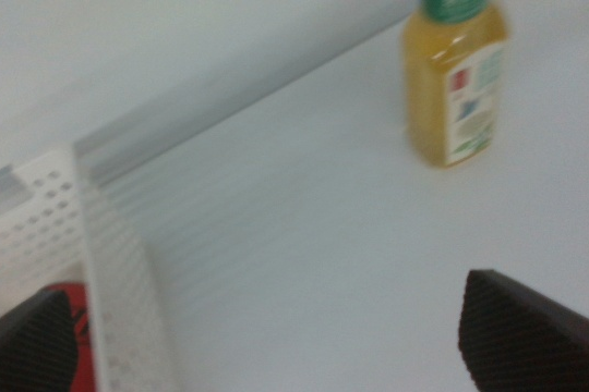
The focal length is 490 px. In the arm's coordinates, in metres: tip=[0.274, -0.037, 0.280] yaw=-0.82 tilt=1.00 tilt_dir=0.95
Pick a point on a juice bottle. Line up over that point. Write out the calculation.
Juice bottle: pixel (454, 81)
Spot straight below the gripper: below the image
Offset right in the image ~ 0.098 m
Offset up in the image ~ 0.211 m
Image right, in the arm's axes = (cos(yaw), sin(yaw)) = (cos(-0.82), sin(-0.82)) = (0.682, -0.731)
Image up, in the arm's axes = (-sin(yaw), cos(yaw)) = (0.731, 0.682)
Move = offset right * image right + offset up * image up = 0.098 * (0.682, -0.731) + 0.211 * (0.731, 0.682) = (0.221, 0.072) m
Target = tip + move = (0.274, -0.037) + (0.221, 0.072) = (0.495, 0.035) m
Distance to move = sqrt(0.221**2 + 0.072**2) = 0.232 m
Lined up already (within 0.02 m)? 0.232 >= 0.02, so no
